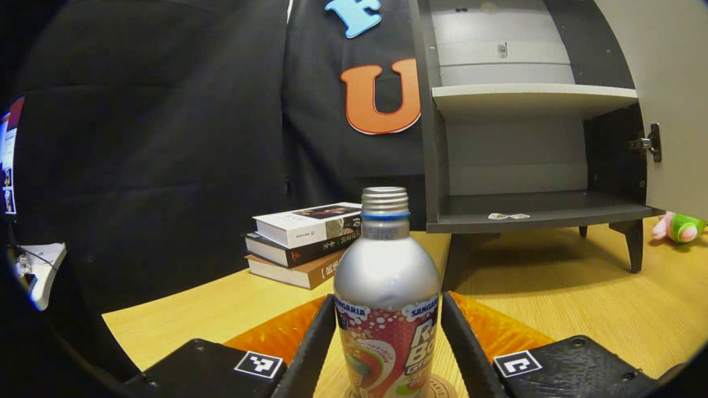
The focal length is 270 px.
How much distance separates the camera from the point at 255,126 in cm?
83.0

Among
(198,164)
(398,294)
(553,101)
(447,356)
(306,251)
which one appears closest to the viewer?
(398,294)

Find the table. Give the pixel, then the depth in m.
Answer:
(201, 310), 0.343 m

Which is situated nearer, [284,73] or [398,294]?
[398,294]

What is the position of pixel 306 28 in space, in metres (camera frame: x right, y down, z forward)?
(-0.234, -0.793, 0.865)

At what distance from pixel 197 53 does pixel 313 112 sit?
1.662 ft

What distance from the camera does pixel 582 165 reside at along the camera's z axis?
41.7 cm

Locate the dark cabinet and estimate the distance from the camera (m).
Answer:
(527, 100), 0.285 m

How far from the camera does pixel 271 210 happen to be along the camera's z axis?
0.896m

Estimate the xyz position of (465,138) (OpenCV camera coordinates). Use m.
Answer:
(0.242, -0.151, 0.521)

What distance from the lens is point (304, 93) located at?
2.912 ft

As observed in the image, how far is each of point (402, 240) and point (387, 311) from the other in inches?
1.58

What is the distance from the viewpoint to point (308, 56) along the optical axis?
872 mm

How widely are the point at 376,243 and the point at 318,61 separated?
0.977 meters

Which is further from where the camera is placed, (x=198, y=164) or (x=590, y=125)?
(x=198, y=164)

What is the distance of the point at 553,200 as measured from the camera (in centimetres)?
37.2

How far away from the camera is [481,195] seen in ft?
1.724

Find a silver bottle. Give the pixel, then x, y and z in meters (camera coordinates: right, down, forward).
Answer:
(386, 310), at (0.013, 0.057, 0.108)

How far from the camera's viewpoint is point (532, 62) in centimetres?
42.8

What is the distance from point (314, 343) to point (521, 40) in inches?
29.09
